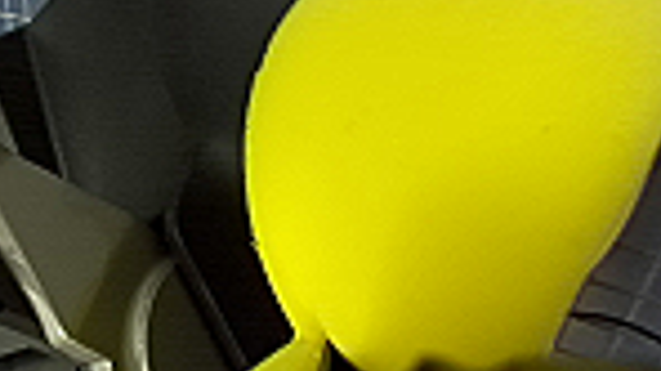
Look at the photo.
What's nearer the camera in this picture, the point at (247,297) or the point at (15,234)? point at (15,234)
Need depth of the point at (2,15) from the camera. (in millimetres) Number only. 702
Of the point at (636,288) and the point at (180,248), which is a longer way from the camera? point at (636,288)
